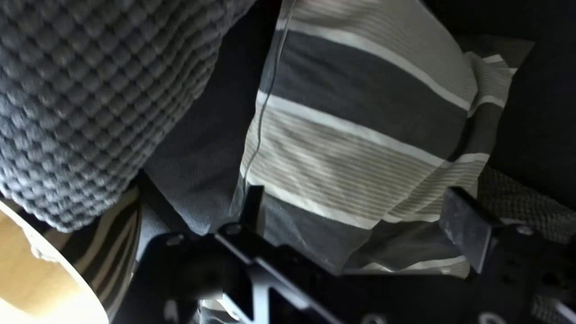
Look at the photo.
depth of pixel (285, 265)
9.0 cm
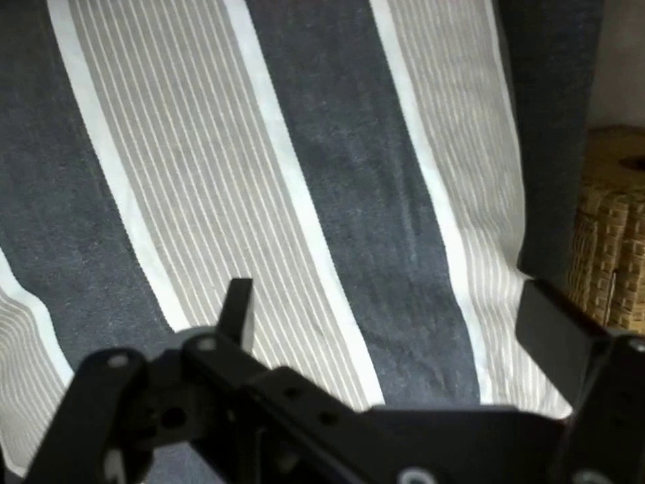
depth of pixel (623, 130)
98.8 cm
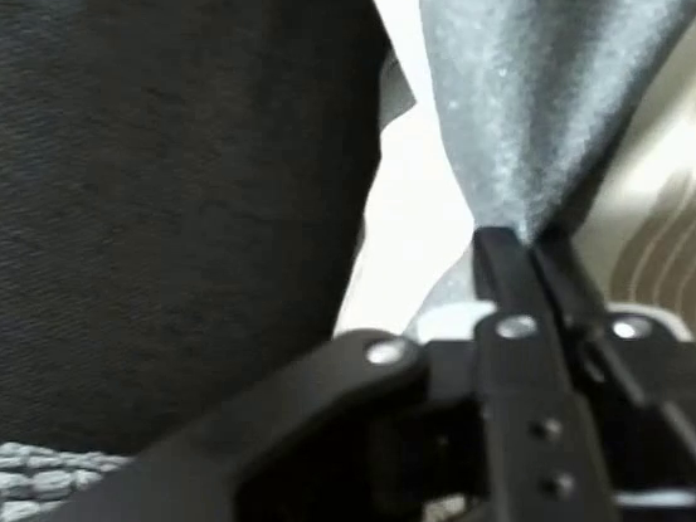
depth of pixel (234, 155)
32.4 cm
